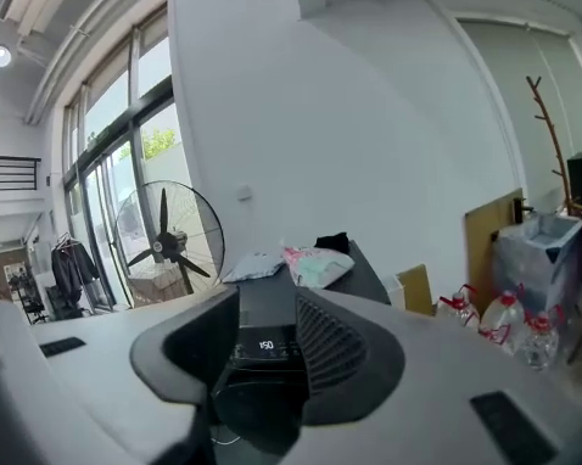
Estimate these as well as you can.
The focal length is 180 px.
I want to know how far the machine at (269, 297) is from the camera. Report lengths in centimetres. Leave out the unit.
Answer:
60.8
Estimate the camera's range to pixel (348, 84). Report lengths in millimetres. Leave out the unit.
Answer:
1055
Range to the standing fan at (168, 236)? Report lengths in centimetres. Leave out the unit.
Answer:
109.8
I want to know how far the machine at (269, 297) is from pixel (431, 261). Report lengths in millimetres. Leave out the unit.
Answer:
1308
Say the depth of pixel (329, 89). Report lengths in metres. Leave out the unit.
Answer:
1.081
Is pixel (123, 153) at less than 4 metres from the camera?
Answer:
Yes.
